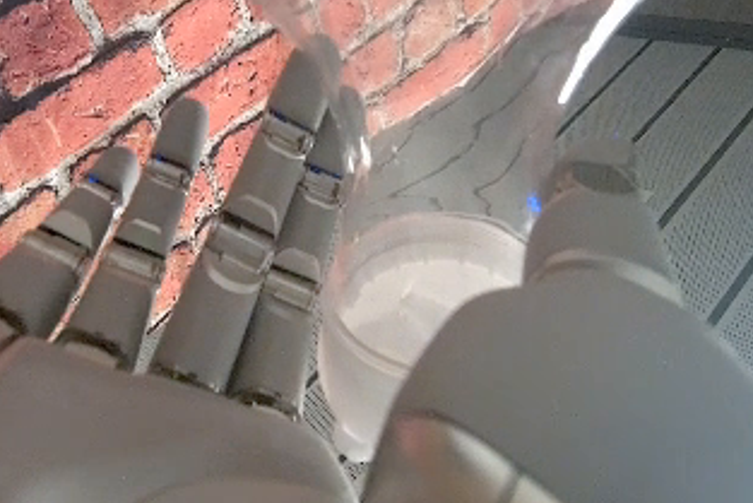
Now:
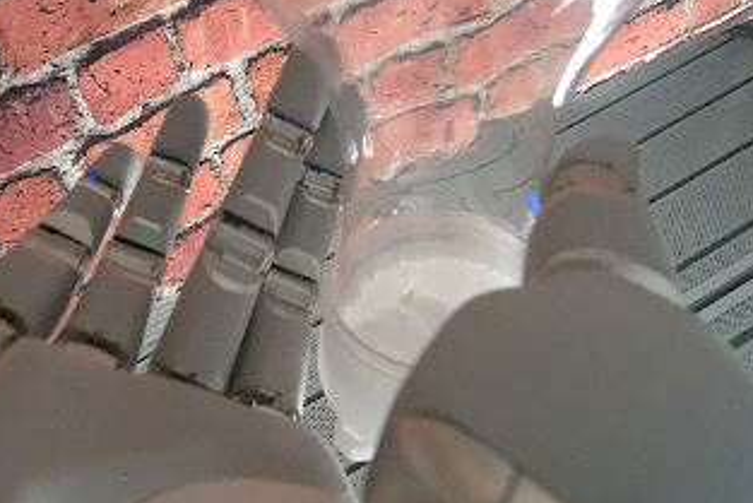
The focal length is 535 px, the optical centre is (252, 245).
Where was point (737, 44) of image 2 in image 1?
hidden
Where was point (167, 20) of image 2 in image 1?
out of view
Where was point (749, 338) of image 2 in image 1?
hidden
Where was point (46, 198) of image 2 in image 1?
out of view
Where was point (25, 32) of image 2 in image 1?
out of view
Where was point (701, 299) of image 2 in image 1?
hidden
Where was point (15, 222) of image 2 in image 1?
out of view
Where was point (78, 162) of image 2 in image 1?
out of view
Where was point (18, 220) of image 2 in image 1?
out of view
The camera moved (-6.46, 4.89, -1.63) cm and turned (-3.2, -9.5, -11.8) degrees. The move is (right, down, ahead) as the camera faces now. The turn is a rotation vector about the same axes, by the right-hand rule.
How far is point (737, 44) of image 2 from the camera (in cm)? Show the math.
In image 1: hidden, so can't triangulate
Estimated depth ≈ 188.8 cm
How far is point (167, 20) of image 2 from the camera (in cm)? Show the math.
In image 1: out of view, so can't triangulate
Estimated depth ≈ 48.1 cm
